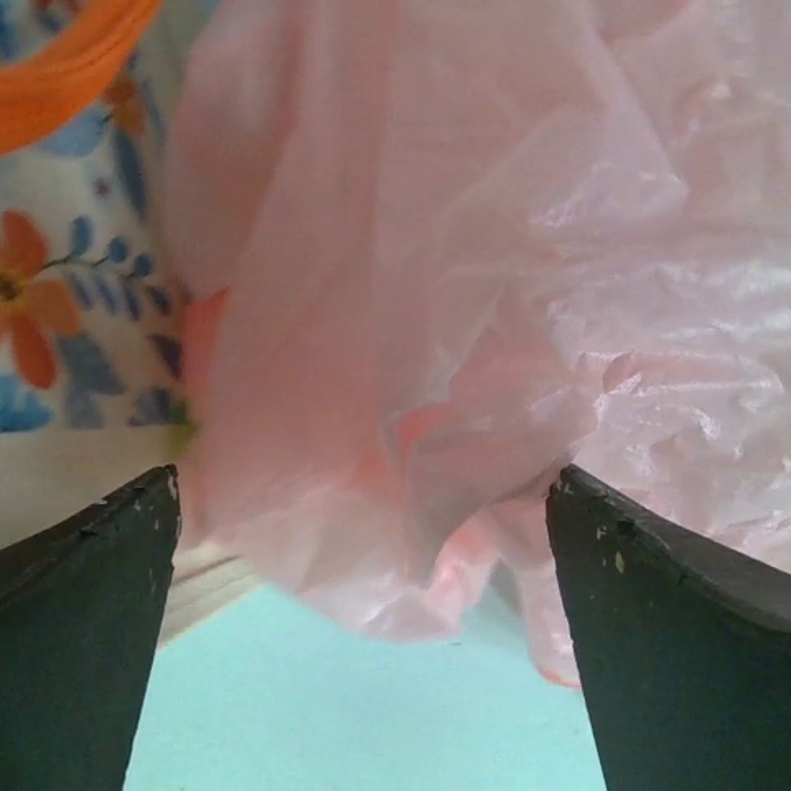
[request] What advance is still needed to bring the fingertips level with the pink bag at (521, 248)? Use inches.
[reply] 1.3
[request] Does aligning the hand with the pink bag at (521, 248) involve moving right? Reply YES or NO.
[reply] YES.
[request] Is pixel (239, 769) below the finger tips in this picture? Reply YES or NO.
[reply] YES.
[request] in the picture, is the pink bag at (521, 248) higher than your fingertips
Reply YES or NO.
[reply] YES.
